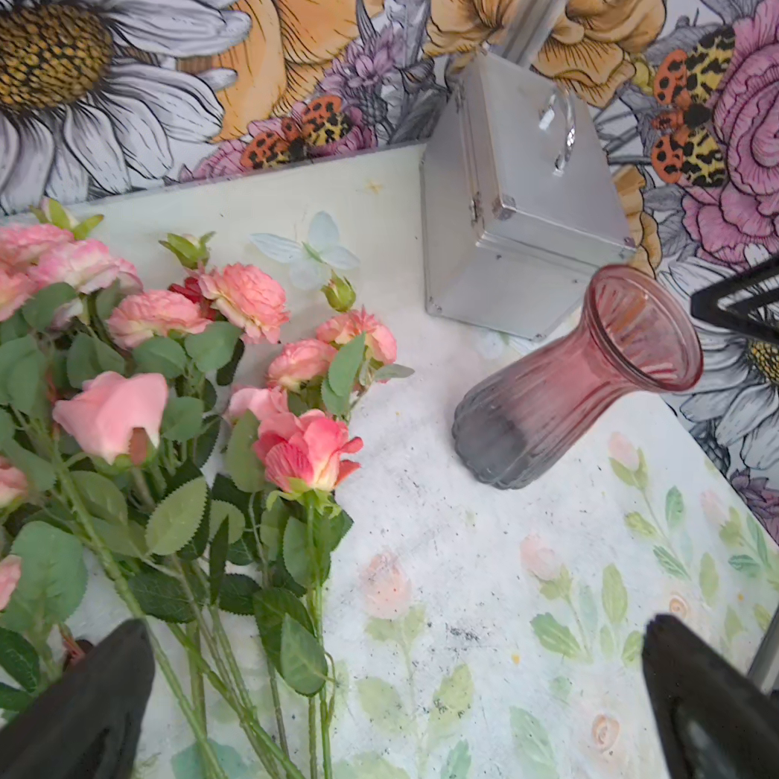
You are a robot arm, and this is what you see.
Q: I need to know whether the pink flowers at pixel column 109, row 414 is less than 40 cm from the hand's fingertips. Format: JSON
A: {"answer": true}
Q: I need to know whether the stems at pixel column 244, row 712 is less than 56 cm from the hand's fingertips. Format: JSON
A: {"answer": true}
